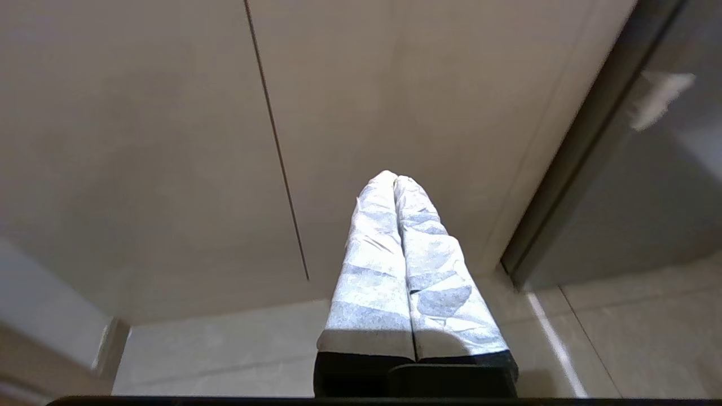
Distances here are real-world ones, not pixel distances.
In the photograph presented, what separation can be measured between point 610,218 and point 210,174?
82.3cm

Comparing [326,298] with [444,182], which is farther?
[326,298]

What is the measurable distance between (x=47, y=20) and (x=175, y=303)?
70.0cm

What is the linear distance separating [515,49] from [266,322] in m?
0.868

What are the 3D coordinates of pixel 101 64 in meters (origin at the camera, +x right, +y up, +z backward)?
(-0.322, 0.173, -0.452)

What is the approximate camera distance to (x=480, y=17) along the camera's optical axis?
49.9 cm

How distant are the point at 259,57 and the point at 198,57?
76 mm

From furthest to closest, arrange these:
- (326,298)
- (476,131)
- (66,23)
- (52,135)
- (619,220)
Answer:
(326,298), (619,220), (476,131), (52,135), (66,23)

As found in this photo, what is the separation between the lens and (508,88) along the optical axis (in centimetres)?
59.7

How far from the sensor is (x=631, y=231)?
2.842 feet

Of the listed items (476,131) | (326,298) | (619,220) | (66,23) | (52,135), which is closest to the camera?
(66,23)

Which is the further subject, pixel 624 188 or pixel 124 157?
pixel 624 188

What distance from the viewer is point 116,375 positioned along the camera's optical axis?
0.915 meters

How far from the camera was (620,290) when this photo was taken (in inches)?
42.22

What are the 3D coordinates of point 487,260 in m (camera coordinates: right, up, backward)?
(0.355, -0.159, -1.036)

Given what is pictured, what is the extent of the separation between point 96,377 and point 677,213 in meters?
1.403

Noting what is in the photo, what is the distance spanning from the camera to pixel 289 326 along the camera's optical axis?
995mm

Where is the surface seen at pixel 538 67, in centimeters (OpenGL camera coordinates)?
(27.9, 21.5, -57.7)

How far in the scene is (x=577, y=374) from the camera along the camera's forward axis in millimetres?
920

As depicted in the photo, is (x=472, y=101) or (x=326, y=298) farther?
(x=326, y=298)

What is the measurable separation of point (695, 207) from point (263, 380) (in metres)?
1.101

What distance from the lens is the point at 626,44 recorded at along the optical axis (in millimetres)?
576

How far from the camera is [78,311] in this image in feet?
2.702
